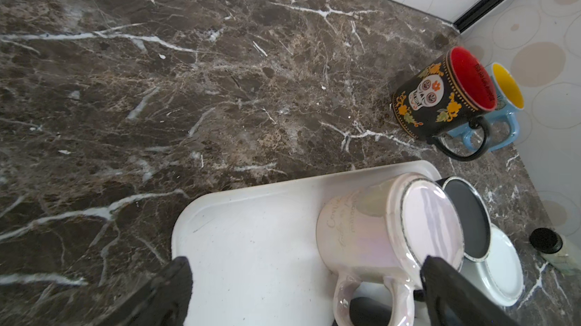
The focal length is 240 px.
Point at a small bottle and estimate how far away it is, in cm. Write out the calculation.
Position in the image: (559, 251)
Opposite edges: (552, 264), (570, 242)
Size in pixels = sqrt((570 - 552)^2 + (264 - 242)^2) = 28 px
Real size: about 5.2 cm
Distance = focal length * real size / size in pixels = 240 * 5.2 / 28 = 44.6 cm
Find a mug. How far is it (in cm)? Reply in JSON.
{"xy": [444, 98], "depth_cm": 33.9}
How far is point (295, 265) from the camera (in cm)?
24.2
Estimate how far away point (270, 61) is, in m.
0.326
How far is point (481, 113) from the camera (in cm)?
33.4
